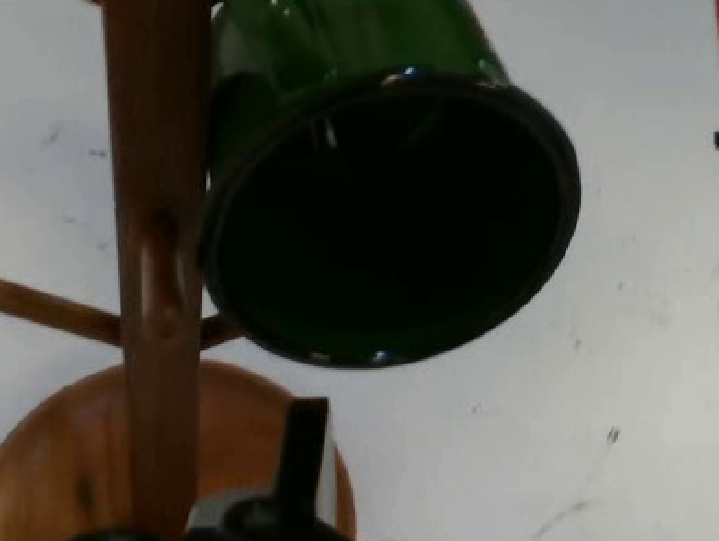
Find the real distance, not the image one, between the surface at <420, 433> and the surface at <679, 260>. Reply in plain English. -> Estimated: 17.8 centimeters.
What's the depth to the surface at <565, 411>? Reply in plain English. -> Somewhere near 51.2 centimeters.
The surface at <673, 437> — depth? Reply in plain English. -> It's about 50.8 centimeters away.
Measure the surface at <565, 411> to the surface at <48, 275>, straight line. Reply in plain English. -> It comes to 25.2 centimeters.
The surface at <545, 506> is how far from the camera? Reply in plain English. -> That's 47.9 centimeters.
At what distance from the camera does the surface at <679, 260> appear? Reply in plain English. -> Somewhere near 57.7 centimeters.
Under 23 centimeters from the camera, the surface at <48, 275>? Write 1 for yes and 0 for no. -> 0
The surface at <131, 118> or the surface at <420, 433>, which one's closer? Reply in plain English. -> the surface at <131, 118>
